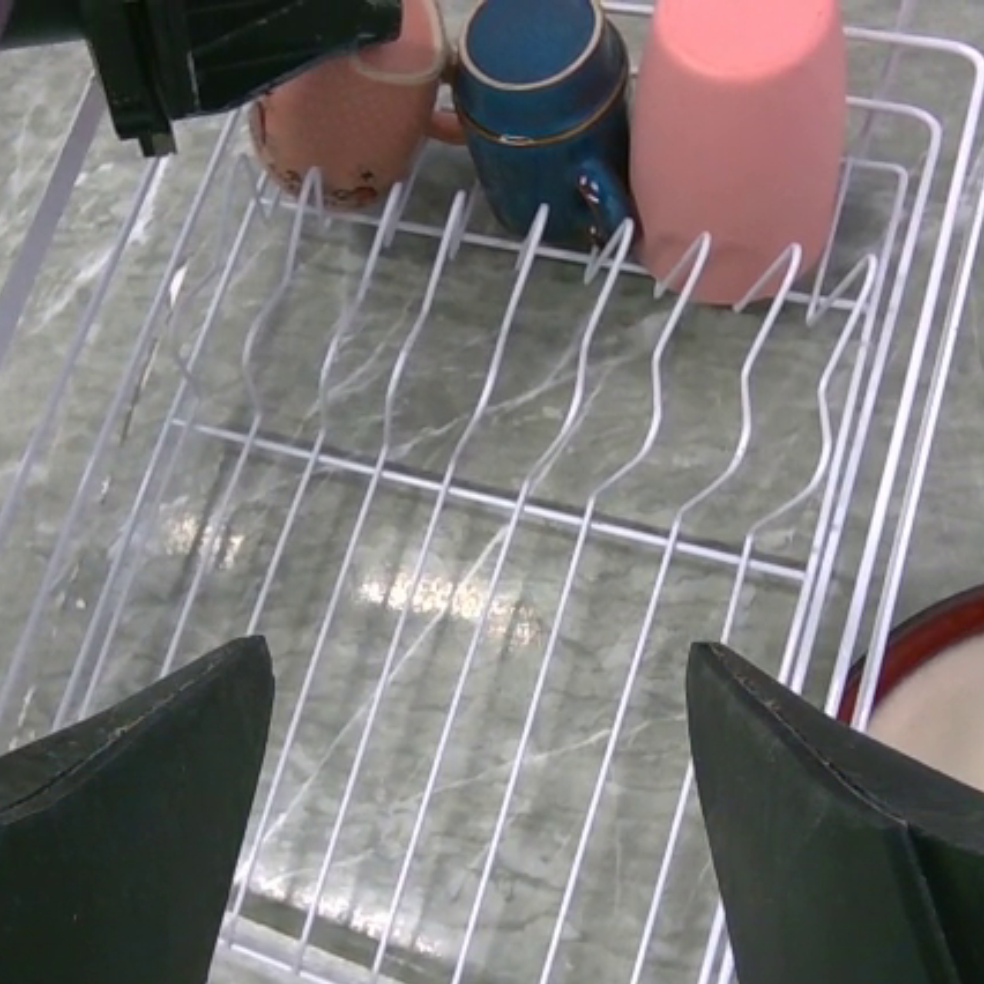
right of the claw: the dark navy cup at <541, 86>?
yes
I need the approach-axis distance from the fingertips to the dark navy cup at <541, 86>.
23cm
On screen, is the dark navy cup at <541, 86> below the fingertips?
no
